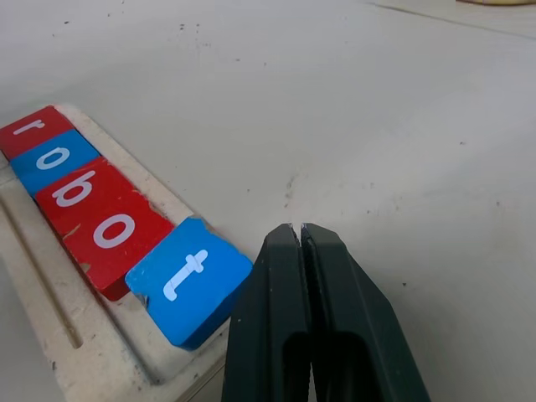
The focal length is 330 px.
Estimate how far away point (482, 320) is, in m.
0.095
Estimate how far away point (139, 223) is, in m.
0.118
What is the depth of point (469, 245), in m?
0.110
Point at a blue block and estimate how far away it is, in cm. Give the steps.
Position in the image: (188, 280)
Opposite edges: (153, 319), (228, 244)
Apparent size = √((228 − 153)² + (319 − 244)²) = 106 px
Real size ≈ 3.1 cm
Depth = focal length × real size / apparent size = 330 × 3.1 / 106 = 9.7 cm
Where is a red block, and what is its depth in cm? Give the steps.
Position in the image: (106, 224)
Opposite edges: (71, 254), (135, 188)
Apparent size = √((135 − 71)² + (254 − 188)²) = 92 px
Real size ≈ 3.3 cm
Depth = focal length × real size / apparent size = 330 × 3.3 / 92 = 11.8 cm
